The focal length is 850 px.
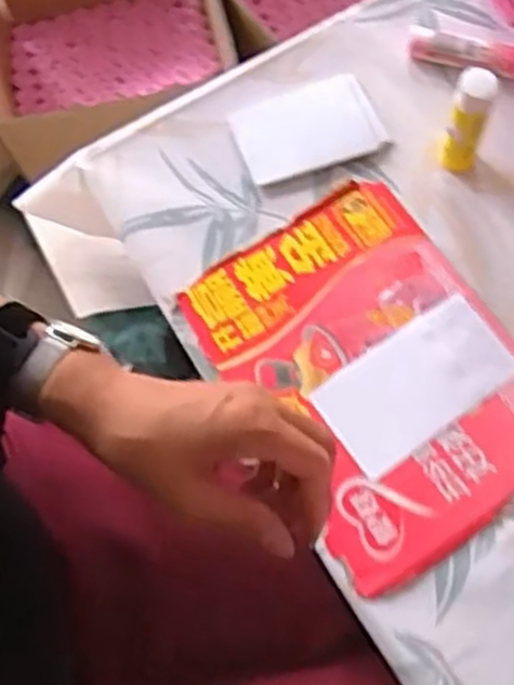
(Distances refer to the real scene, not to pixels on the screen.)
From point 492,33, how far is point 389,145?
0.564ft

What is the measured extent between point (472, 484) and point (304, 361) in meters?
0.154

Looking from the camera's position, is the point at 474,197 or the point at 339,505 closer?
the point at 339,505

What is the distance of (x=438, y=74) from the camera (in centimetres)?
75.7

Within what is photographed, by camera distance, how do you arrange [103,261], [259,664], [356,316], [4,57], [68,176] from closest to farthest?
[259,664]
[356,316]
[68,176]
[103,261]
[4,57]

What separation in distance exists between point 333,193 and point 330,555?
0.298m

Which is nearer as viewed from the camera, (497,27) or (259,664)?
(259,664)

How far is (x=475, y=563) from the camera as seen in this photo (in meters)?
0.598

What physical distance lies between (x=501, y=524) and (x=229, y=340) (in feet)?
0.796

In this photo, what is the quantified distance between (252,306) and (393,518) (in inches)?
7.68

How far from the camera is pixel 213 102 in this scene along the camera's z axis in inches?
29.69

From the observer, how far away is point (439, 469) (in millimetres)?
623

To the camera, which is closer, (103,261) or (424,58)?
(424,58)

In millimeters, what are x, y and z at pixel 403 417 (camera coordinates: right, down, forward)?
(110, 56, 638)

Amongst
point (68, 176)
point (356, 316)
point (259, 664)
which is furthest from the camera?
point (68, 176)

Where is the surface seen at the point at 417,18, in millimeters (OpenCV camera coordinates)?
(152, -308, 779)

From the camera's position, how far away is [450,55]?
74.8 cm

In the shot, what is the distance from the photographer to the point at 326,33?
2.581ft

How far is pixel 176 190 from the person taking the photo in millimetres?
731

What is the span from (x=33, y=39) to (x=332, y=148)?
0.631 meters

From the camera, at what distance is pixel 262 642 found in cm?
60.1

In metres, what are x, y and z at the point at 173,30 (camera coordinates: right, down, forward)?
(-0.116, -0.433, 1.155)

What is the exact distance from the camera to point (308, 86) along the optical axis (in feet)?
2.492
